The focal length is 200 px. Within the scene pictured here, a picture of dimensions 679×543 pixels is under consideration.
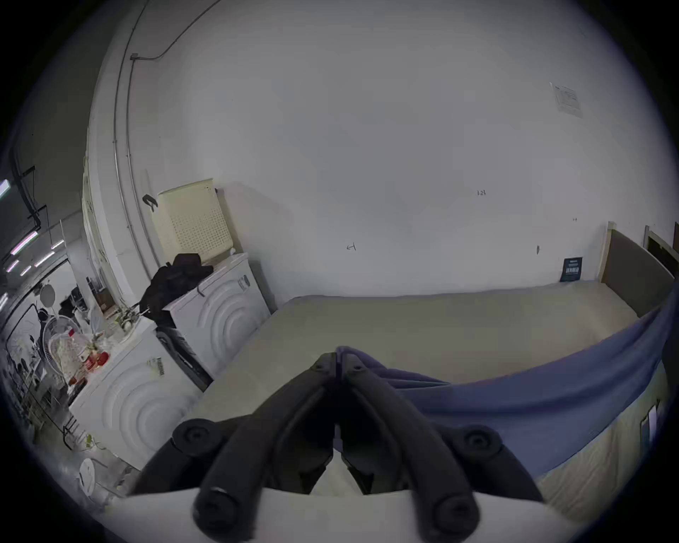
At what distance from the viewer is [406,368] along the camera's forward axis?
0.575 meters

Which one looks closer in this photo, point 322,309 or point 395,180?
point 395,180

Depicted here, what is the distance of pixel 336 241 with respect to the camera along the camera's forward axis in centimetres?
99.3

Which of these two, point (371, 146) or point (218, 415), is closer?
point (218, 415)

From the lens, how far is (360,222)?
0.908m

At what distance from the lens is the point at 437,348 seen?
613mm

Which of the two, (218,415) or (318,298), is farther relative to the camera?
(318,298)

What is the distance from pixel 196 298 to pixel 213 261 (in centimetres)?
34.5

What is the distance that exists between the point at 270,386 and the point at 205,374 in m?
0.450

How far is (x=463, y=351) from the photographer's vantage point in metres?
0.559

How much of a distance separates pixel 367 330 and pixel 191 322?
76.2 cm

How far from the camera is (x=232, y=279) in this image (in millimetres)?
958

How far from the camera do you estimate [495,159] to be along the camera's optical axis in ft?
1.911

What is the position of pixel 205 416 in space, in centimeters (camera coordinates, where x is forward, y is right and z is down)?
(48.7, -47.9, 51.4)

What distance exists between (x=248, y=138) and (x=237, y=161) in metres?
0.152

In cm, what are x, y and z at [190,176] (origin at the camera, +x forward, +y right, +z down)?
(106.1, -106.6, -68.5)

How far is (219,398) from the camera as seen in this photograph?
56.3 cm

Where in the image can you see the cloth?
(533, 397)
